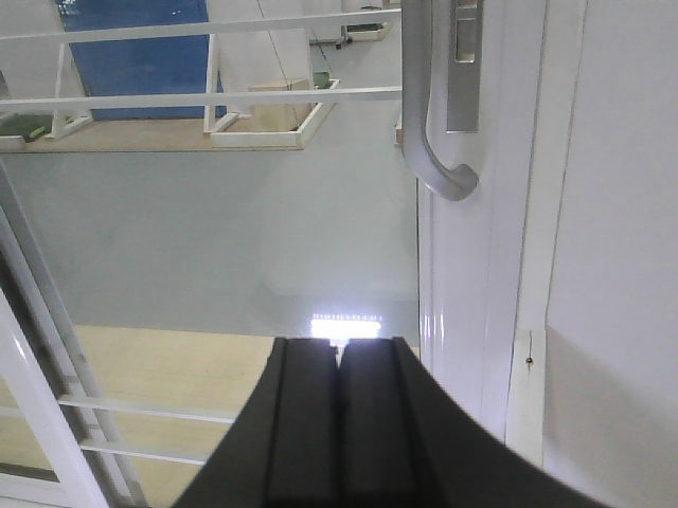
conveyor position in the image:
no conveyor in this image
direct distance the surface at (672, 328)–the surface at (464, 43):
38 centimeters
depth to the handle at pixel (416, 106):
44 centimeters
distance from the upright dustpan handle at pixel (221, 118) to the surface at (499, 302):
no upright dustpan handle in view
